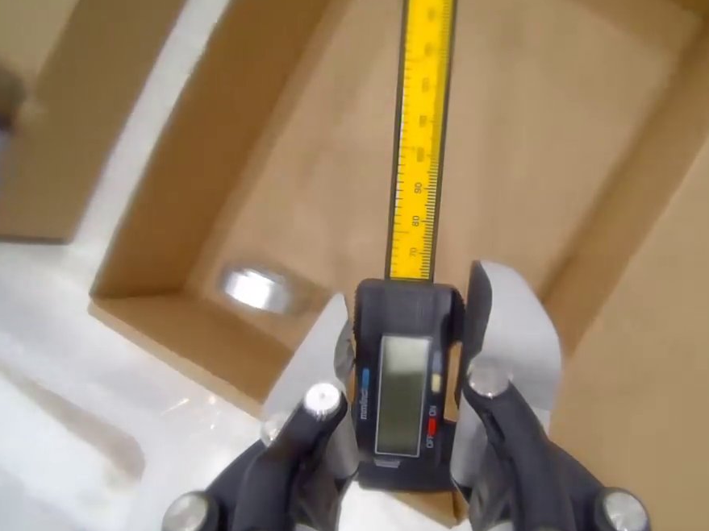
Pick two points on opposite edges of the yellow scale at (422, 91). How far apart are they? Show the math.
Real size: about 1.4 cm
Edge pixels: (400, 90), (446, 94)
Size in pixels = sqrt((446 - 400)^2 + (94 - 90)^2) = 46 px
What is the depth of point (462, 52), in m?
0.225
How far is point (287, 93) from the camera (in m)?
0.232
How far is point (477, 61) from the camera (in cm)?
22.5
